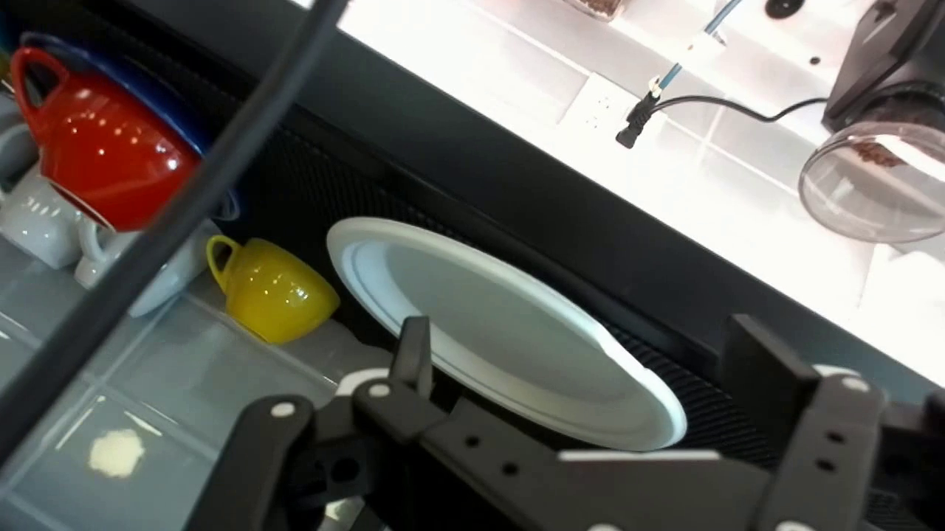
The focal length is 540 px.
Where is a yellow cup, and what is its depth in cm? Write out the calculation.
Location: (280, 295)
Edges: (206, 244), (317, 327)
Size in pixels = √((317 − 206)² + (327 − 244)²) = 139 px
Real size ≈ 11.2 cm
Depth = focal length × real size ÷ size in pixels = 540 × 11.2 ÷ 139 = 43.5 cm
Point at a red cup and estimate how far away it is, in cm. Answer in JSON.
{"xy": [111, 155], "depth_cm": 28.2}
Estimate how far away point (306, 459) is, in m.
0.11
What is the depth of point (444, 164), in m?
0.24
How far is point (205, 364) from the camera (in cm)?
50.8
